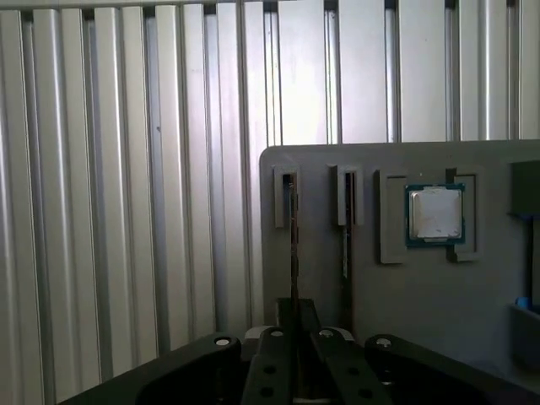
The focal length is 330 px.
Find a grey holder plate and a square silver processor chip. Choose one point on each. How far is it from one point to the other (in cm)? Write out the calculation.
Grey holder plate: at (445, 299), depth ≈ 21.4 cm
Square silver processor chip: at (435, 215), depth ≈ 20.0 cm
Offset across the image ≈ 5.6 cm
Depth offset = 21.4 - 20.0 = 1.4 cm
Distance = √(offset across the image² + depth offset²) = √(5.6² + 1.4²) = 5.8 cm
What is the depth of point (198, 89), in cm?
21.7
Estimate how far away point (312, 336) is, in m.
0.113
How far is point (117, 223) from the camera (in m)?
0.220
